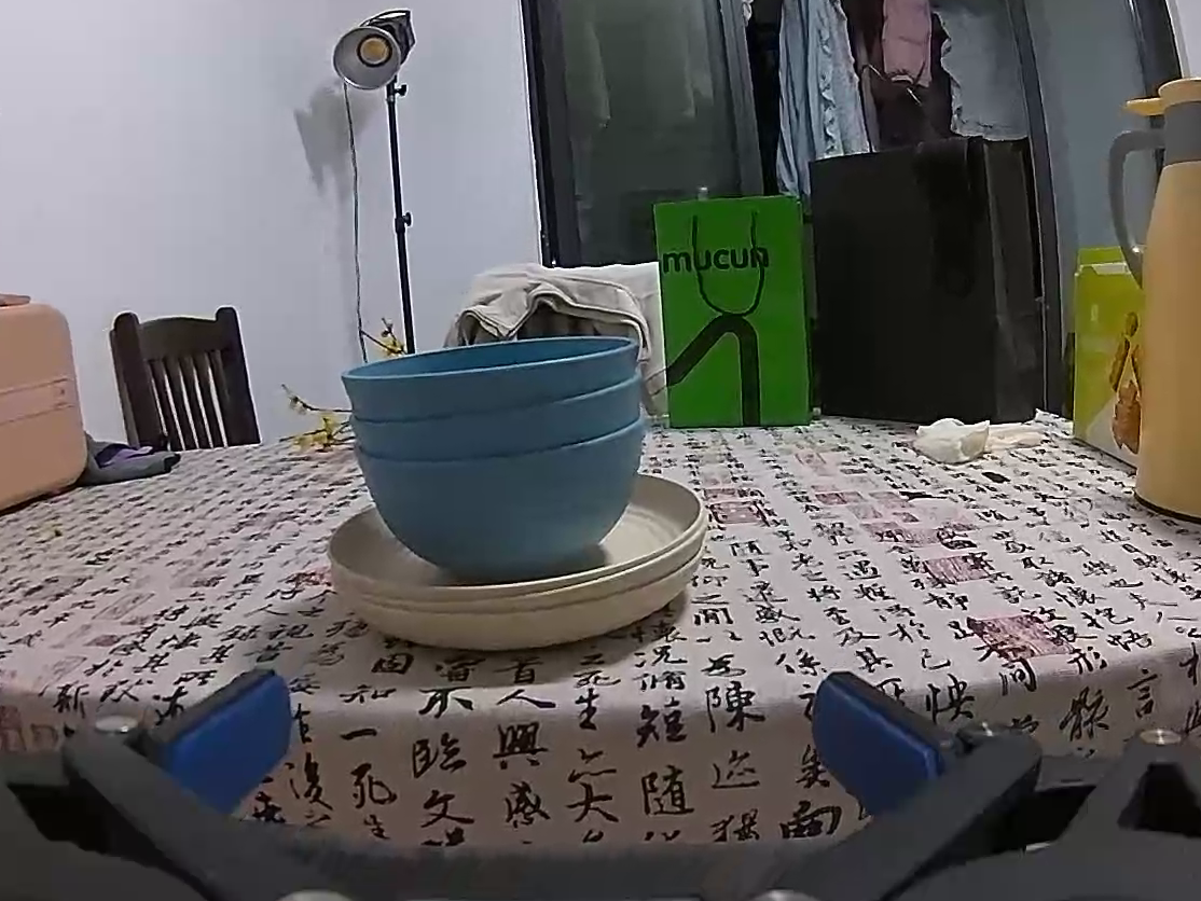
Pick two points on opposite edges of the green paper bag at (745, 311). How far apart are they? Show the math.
Actual span ≈ 17.8 cm
Opposite edges: (662, 315), (804, 309)
Span in the image = √((804 - 662)² + (315 - 309)²) = 142 px
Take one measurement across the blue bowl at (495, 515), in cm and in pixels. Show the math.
Actual span ≈ 12.9 cm
Opposite edges: (385, 523), (633, 490)
Span in the image = √((633 - 385)² + (523 - 490)²) = 250 px
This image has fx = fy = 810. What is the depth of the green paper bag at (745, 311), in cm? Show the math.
Distance = focal length × actual span / span in the image = 810 × 17.8 / 142 = 101.5 cm
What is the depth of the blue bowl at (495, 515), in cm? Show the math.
Distance = focal length × actual span / span in the image = 810 × 12.9 / 250 = 41.8 cm
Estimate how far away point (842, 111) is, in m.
2.700
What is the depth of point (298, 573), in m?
0.518
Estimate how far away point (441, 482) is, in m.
0.382
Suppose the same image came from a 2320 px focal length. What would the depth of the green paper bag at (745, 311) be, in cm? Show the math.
Distance = focal length × actual span / span in the image = 2320 × 17.8 / 142 = 290.8 cm
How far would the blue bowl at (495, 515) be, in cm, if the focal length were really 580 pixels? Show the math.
Distance = focal length × actual span / span in the image = 580 × 12.9 / 250 = 29.9 cm
